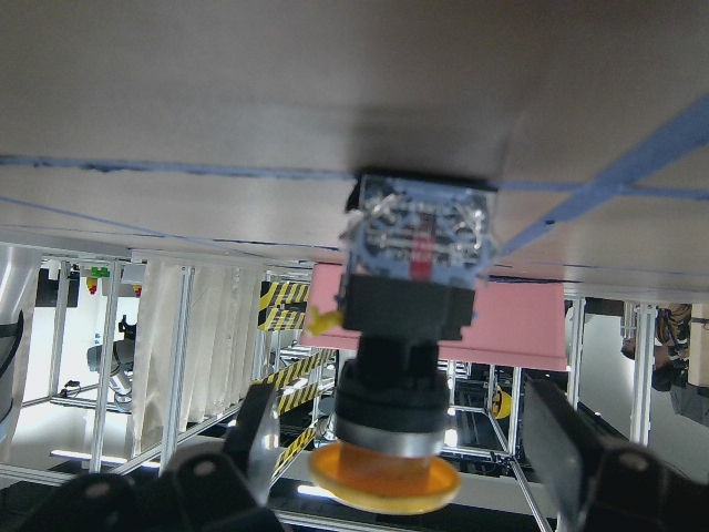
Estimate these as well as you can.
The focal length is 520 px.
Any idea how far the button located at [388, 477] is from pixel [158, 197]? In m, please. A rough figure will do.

0.13

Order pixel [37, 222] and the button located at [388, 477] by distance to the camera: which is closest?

button located at [388, 477]

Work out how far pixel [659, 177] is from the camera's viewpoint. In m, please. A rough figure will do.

0.11

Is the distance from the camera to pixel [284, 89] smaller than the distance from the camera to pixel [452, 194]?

yep

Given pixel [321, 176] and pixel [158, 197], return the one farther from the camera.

pixel [158, 197]

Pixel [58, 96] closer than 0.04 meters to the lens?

nope

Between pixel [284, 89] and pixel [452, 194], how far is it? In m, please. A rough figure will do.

0.06

